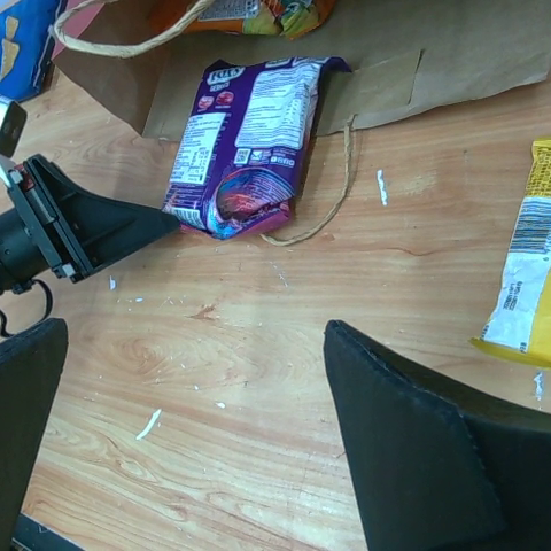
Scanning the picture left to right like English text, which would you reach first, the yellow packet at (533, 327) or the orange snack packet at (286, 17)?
the orange snack packet
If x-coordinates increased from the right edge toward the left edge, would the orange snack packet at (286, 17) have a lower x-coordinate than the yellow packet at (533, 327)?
no
